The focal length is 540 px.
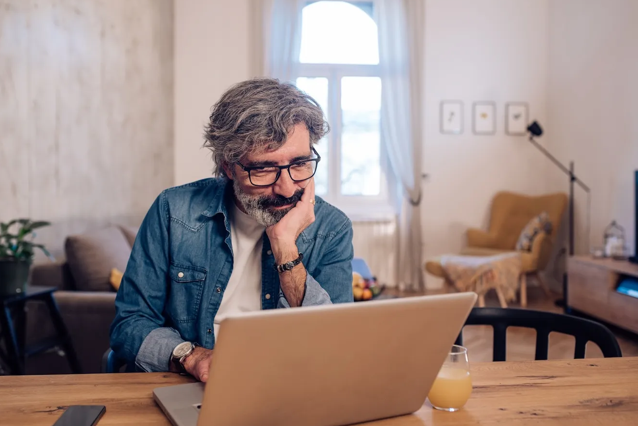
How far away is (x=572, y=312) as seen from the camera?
4.24m

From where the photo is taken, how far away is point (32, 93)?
278cm

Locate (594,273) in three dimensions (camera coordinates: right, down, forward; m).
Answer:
(1.96, 0.43, 3.83)

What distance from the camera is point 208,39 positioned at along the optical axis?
17.3ft

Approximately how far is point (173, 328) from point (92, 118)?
260 cm

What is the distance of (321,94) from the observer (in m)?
5.59

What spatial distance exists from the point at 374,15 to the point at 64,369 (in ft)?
14.5

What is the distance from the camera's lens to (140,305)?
119 centimetres

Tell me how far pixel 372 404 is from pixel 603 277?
3.50 meters

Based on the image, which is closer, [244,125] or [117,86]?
[244,125]

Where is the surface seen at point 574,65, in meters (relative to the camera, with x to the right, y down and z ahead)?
(2.39, -1.38, 5.04)

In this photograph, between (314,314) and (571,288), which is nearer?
(314,314)

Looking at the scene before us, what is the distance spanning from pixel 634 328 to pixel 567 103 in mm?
2572

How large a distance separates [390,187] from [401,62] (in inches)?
50.3

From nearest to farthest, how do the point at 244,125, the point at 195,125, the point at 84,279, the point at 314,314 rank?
the point at 314,314 → the point at 244,125 → the point at 84,279 → the point at 195,125

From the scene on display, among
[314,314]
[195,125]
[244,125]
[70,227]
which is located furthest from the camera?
[195,125]

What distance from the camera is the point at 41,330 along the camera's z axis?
2397 millimetres

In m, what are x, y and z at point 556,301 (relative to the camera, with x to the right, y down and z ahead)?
(2.08, 0.78, 4.73)

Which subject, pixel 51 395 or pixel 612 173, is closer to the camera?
pixel 51 395

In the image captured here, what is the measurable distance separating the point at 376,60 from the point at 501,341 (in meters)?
4.75

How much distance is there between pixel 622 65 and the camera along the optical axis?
4.31 meters

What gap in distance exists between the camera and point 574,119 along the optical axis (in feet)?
16.6

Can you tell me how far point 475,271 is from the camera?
3.99 metres
